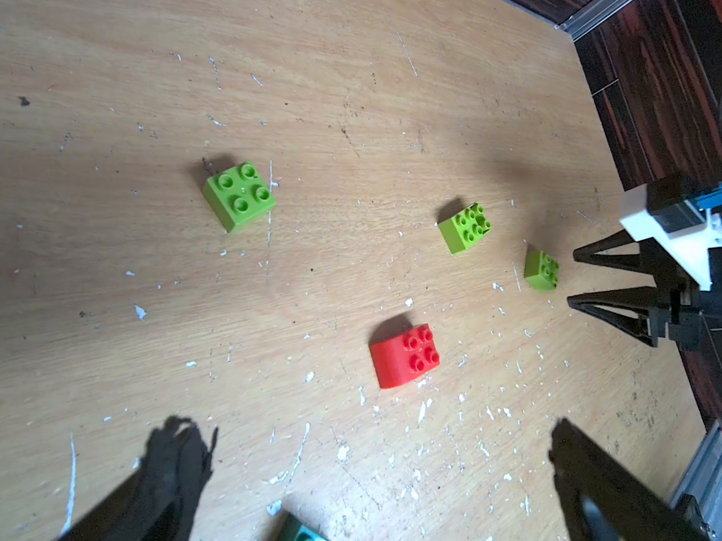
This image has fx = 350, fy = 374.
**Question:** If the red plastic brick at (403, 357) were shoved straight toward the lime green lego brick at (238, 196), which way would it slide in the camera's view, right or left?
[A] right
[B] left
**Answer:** [B] left

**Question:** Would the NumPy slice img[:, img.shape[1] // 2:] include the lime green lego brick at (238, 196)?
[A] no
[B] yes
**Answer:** [A] no

